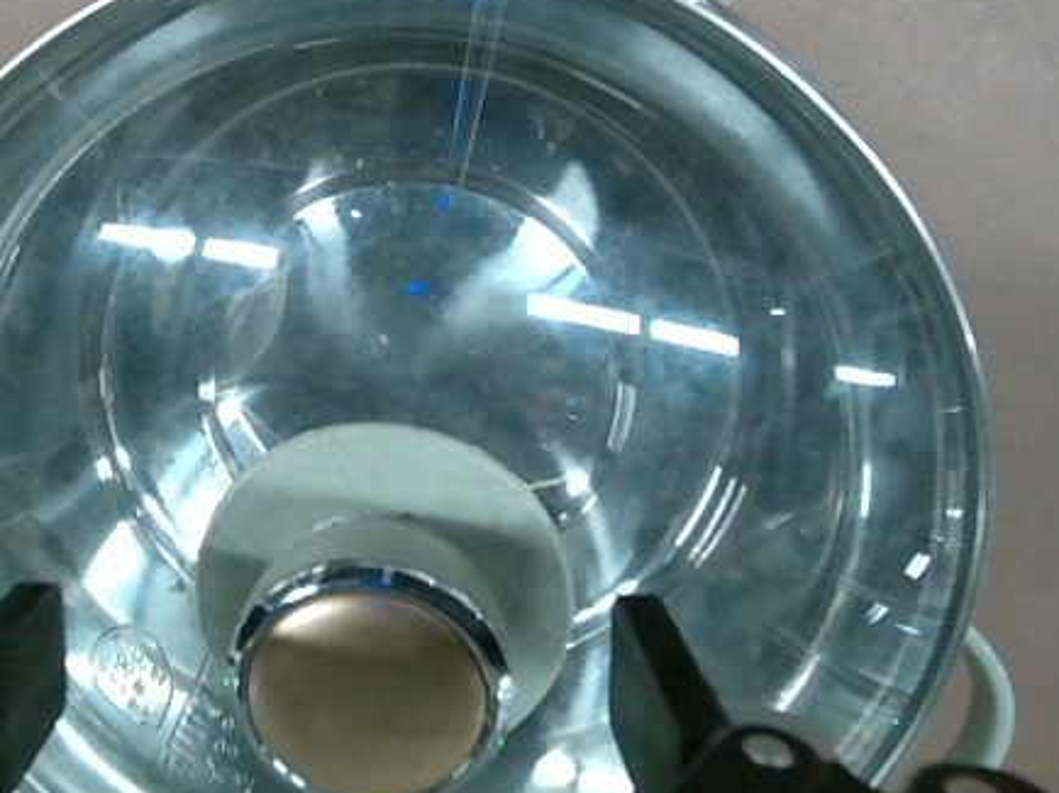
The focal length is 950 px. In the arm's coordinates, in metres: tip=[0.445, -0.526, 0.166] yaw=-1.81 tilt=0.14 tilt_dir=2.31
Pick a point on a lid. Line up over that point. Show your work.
Lid: pixel (642, 176)
Spot straight below the gripper: (338, 643)
Gap right in the picture: about 0.058 m
Gap up in the picture: about 0.075 m
Picture right, in the arm's axes = (cos(yaw), sin(yaw)) = (cos(-1.81), sin(-1.81)) = (-0.237, -0.972)
Picture up, in the arm's axes = (-sin(yaw), cos(yaw)) = (0.972, -0.237)
Move = gap right * picture right + gap up * picture up = 0.058 * (-0.237, -0.972) + 0.075 * (0.972, -0.237) = (0.059, -0.074) m
Target = tip + move = (0.445, -0.526) + (0.059, -0.074) = (0.504, -0.600) m
Length of the move = sqrt(0.059^2 + (-0.074)^2) = 0.095 m
Lined up to begin with (within 0.02 m)? 0.095 >= 0.02, so no
